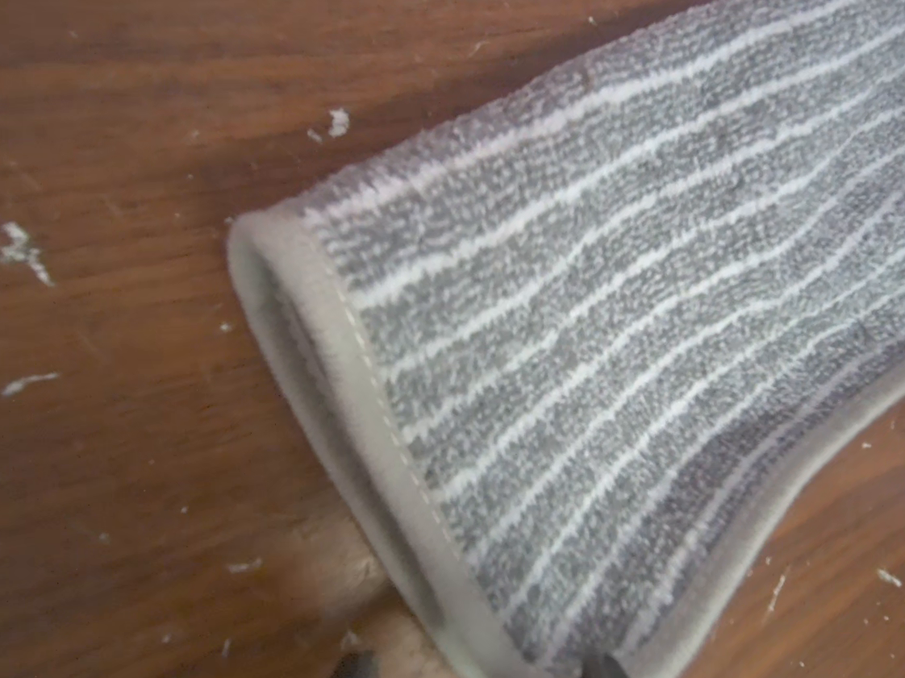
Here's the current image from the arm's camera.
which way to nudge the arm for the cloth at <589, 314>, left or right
Right
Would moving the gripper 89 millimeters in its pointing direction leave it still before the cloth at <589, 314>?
No
